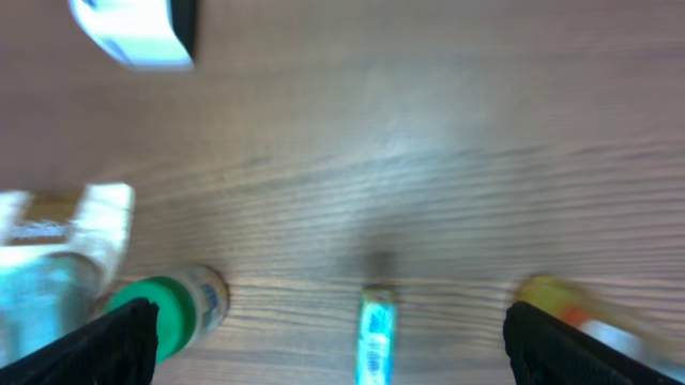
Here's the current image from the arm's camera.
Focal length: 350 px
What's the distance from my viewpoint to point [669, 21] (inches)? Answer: 12.0
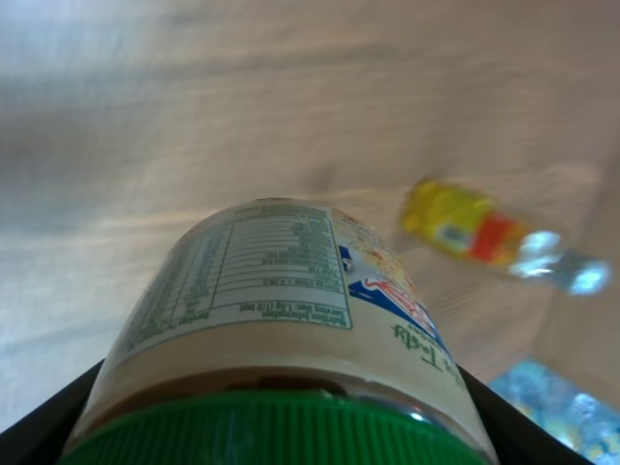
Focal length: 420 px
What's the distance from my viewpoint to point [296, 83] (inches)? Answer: 11.5
